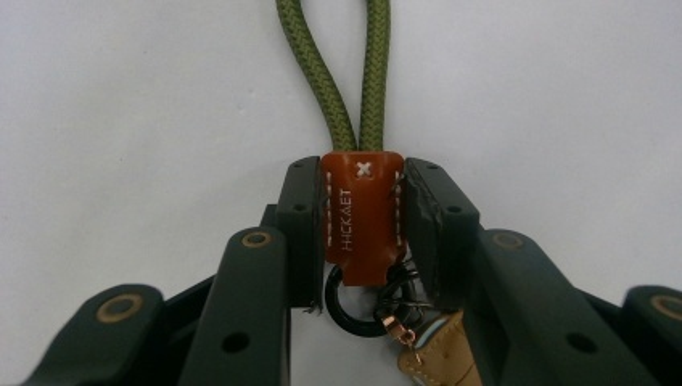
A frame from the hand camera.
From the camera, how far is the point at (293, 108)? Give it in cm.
About 10.9 cm.
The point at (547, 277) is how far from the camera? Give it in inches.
Close to 2.5 in.
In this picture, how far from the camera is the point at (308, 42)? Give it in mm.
101 mm, roughly.
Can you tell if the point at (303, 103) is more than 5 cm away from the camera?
yes
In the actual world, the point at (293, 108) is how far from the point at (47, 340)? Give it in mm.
Roughly 111 mm.
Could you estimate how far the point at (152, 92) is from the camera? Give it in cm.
That's 10.7 cm.
